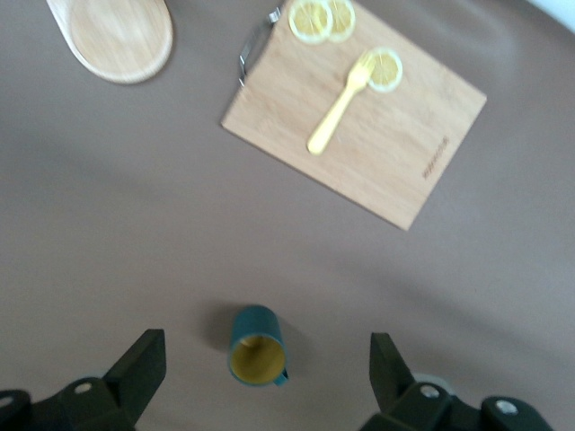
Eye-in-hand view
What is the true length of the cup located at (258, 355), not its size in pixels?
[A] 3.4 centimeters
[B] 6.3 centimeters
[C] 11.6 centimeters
C
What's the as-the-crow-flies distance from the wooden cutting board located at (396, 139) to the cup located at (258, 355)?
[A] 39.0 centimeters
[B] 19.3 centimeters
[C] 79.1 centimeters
A
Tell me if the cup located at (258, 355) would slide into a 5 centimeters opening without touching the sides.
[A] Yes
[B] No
B
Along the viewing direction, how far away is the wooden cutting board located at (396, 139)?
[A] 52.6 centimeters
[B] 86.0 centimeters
A
